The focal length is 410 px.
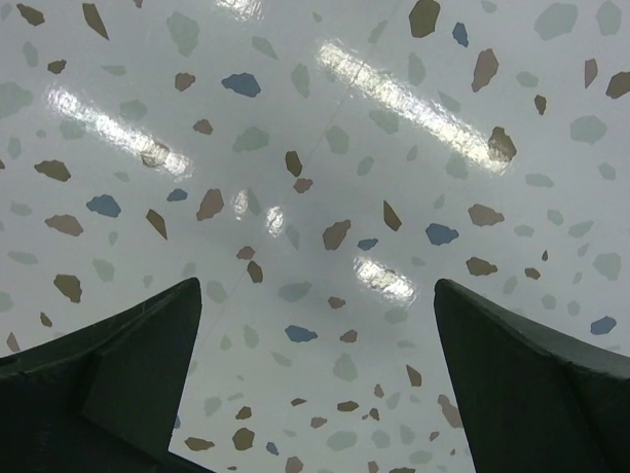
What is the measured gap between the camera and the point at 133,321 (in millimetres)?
101

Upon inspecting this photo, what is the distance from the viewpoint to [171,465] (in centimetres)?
27.5

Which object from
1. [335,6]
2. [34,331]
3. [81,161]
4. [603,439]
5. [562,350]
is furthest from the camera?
[34,331]

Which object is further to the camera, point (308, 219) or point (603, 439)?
point (308, 219)

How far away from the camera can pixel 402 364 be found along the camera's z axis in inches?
9.95

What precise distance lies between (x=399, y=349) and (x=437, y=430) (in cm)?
6.8

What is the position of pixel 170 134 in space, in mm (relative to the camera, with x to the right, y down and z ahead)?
(-77, -54, 216)

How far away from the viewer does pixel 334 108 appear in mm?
212

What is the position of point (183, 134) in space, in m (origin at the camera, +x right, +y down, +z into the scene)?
(-0.070, -0.054, 0.216)

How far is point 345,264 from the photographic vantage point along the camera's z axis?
0.771 ft

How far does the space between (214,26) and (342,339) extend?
187 mm

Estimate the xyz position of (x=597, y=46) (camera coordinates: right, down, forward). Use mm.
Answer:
(143, -96, 202)

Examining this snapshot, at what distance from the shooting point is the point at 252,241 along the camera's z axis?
0.760ft

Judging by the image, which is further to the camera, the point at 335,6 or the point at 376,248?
the point at 376,248

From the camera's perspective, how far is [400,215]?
227 millimetres

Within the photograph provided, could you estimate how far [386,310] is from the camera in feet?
0.796

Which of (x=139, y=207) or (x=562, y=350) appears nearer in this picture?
(x=562, y=350)

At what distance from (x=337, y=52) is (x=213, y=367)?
19.8 centimetres

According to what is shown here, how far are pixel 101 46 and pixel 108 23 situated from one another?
0.039 ft

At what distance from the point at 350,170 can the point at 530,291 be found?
131 millimetres

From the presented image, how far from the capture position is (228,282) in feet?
0.784

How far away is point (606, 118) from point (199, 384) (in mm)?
282

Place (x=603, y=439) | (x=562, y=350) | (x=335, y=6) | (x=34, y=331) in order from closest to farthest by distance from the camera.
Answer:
(x=603, y=439)
(x=562, y=350)
(x=335, y=6)
(x=34, y=331)
